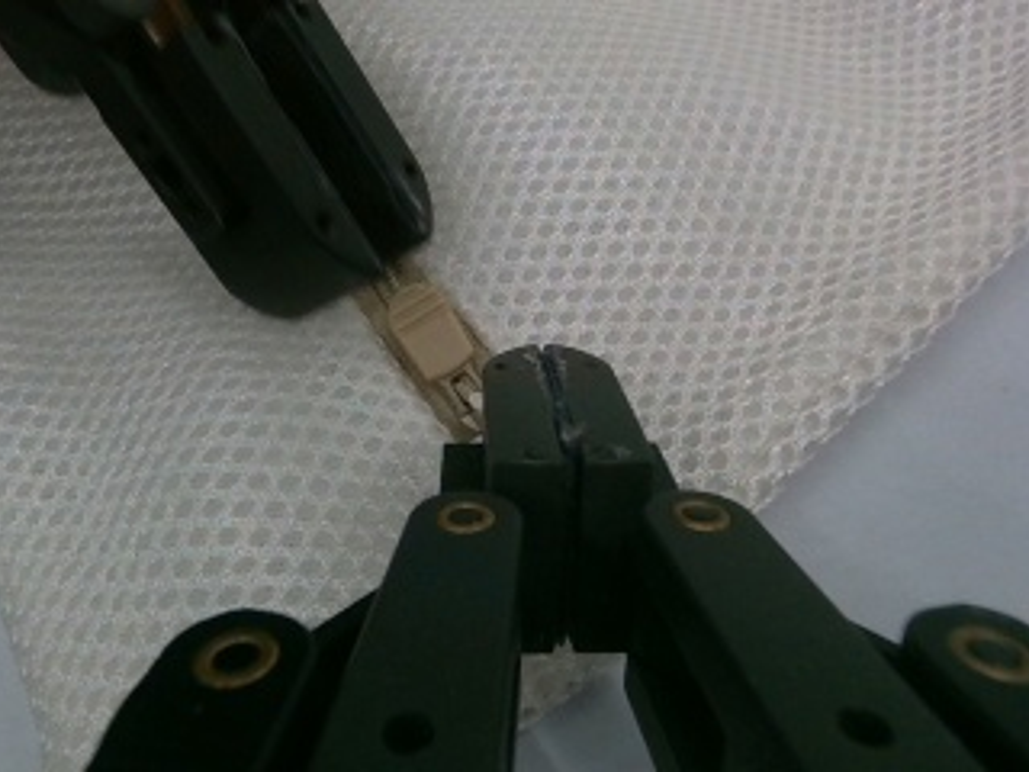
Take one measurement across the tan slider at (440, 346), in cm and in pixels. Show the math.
Actual span ≈ 1.1 cm
Opposite edges: (407, 371), (470, 325)
Span in pixels = √((470 − 407)² + (371 − 325)²) = 78 px
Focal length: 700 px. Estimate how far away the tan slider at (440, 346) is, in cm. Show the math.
Depth = focal length × actual span ÷ span in pixels = 700 × 1.1 ÷ 78 = 9.9 cm
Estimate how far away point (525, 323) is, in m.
0.107
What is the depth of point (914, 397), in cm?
10.1
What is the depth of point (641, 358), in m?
0.102
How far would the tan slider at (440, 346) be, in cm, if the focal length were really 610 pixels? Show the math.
Depth = focal length × actual span ÷ span in pixels = 610 × 1.1 ÷ 78 = 8.6 cm
